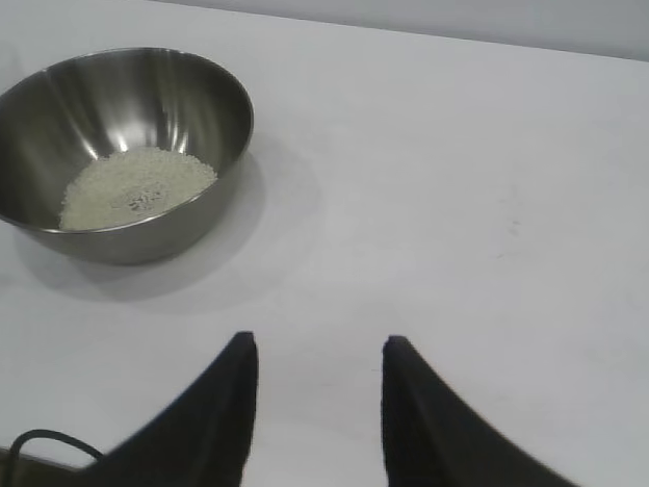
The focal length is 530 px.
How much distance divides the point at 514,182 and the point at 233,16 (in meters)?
0.41

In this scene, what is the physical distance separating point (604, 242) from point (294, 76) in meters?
0.34

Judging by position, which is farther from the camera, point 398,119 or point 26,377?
point 398,119

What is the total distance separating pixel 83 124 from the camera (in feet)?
1.54

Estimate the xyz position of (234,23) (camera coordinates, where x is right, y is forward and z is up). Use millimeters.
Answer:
(-110, 650, 269)

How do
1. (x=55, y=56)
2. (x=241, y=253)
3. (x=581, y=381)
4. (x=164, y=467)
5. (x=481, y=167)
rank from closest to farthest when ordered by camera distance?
(x=164, y=467) < (x=581, y=381) < (x=241, y=253) < (x=481, y=167) < (x=55, y=56)

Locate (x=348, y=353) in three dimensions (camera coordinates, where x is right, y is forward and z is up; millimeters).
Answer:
(16, 361, -74)

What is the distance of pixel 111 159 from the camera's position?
0.48 meters

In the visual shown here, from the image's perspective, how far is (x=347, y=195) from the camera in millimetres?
458

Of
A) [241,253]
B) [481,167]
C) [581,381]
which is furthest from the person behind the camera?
[481,167]

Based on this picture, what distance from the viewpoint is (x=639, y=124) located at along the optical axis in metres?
0.52

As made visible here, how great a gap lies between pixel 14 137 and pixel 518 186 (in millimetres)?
415

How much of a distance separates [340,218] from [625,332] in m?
0.22

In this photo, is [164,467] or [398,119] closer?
[164,467]

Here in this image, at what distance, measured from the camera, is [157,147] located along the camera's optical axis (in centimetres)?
48.8

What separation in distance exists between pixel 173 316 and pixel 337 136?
23.4 centimetres

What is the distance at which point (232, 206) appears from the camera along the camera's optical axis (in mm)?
449

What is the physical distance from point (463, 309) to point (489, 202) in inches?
4.49

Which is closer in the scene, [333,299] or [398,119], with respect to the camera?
[333,299]

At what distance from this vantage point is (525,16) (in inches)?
24.74

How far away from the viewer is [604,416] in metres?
0.33

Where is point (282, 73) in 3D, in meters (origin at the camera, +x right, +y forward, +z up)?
(-0.046, 0.580, 0.186)

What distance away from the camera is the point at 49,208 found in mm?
427
